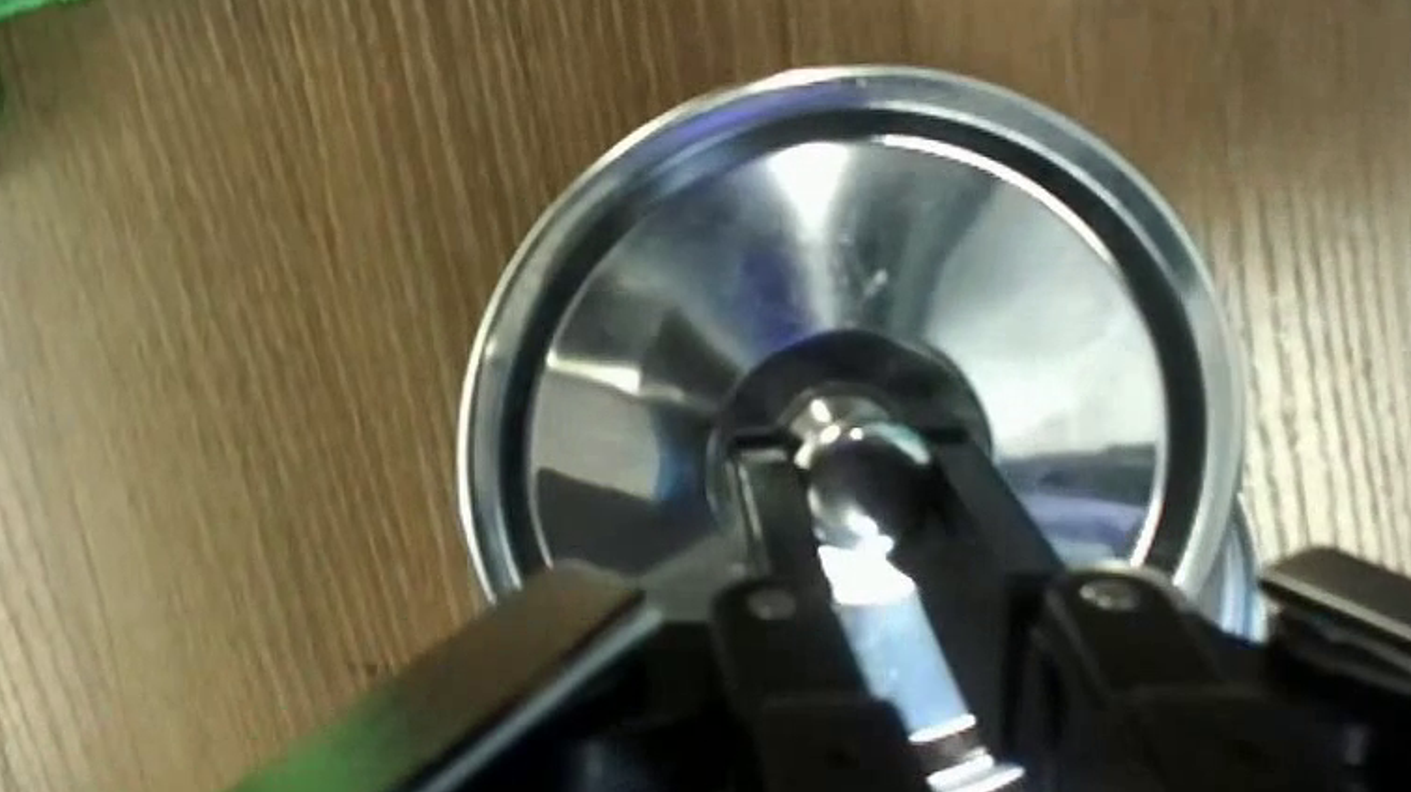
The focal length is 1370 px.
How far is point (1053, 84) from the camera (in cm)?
23.3
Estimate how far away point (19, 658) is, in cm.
29.1
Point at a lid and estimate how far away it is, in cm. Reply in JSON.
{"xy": [858, 230], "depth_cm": 17.3}
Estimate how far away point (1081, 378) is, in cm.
17.8
